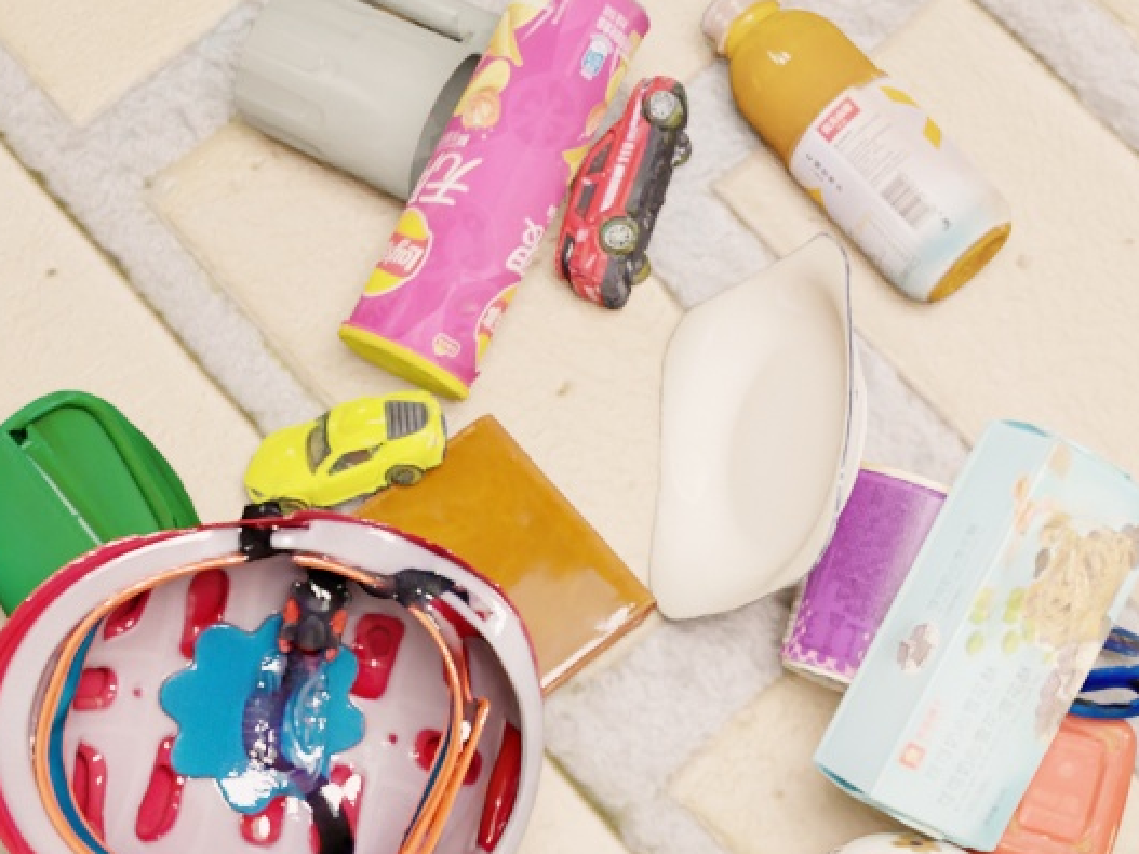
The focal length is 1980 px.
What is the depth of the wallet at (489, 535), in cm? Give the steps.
Edges: (427, 470), (596, 661)
Real size ≈ 12.4 cm
Apparent size = √((596 - 427)² + (661 - 470)²) = 255 px
Distance = focal length · real size / apparent size = 1980 · 12.4 / 255 = 96.3 cm
